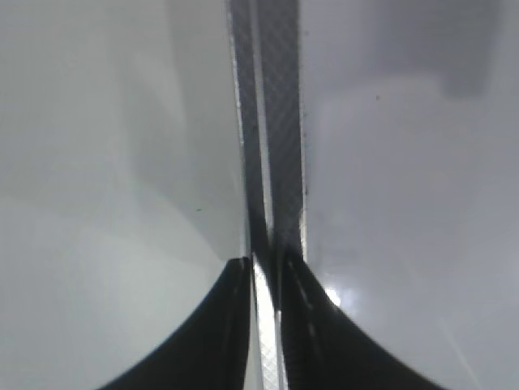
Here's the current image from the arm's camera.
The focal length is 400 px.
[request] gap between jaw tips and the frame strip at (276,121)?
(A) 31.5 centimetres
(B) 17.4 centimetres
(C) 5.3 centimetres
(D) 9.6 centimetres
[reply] (C)
